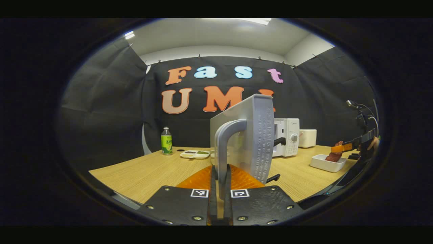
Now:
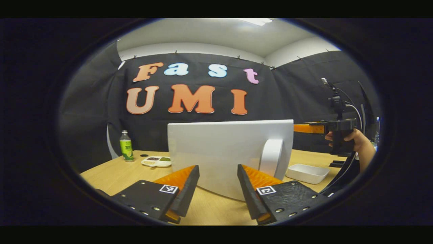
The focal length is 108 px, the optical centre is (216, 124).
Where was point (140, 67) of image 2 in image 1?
[169, 71]
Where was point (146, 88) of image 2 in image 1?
[181, 91]
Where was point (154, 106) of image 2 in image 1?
[189, 107]
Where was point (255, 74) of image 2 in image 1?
[278, 73]
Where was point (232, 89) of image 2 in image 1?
[260, 89]
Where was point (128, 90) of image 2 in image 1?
[162, 93]
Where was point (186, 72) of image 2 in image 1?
[214, 74]
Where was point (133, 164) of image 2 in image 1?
[171, 157]
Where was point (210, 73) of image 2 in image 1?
[237, 75]
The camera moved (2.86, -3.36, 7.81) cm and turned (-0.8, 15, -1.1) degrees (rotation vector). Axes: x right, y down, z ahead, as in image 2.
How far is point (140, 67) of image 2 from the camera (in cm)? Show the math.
Match in image 1: (169, 71)
Lens distortion: too large to triangulate
Estimated depth: about 82.0 cm
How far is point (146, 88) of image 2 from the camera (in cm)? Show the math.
Match in image 1: (181, 91)
Lens distortion: too large to triangulate
Estimated depth: about 79.8 cm
